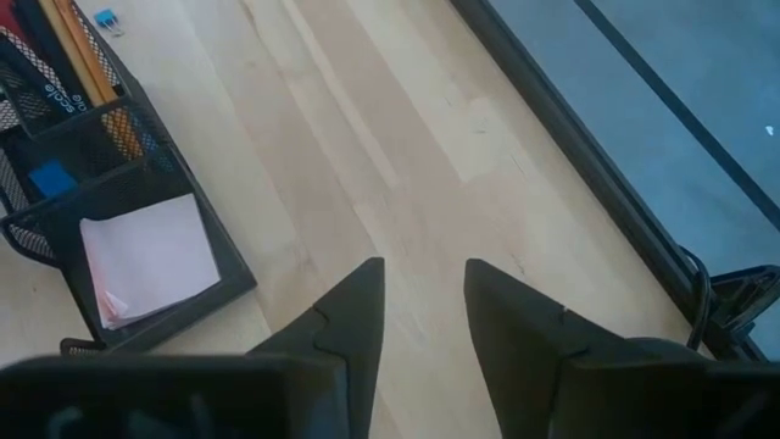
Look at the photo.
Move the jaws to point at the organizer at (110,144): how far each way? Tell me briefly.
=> Adjust 18.5 cm left and 1.2 cm up.
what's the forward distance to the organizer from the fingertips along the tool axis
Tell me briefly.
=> That'd be 14.9 cm.
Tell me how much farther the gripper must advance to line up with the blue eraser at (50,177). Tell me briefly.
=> Approximately 16.1 cm.
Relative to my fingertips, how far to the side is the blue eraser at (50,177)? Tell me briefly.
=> Maybe 23.9 cm left.
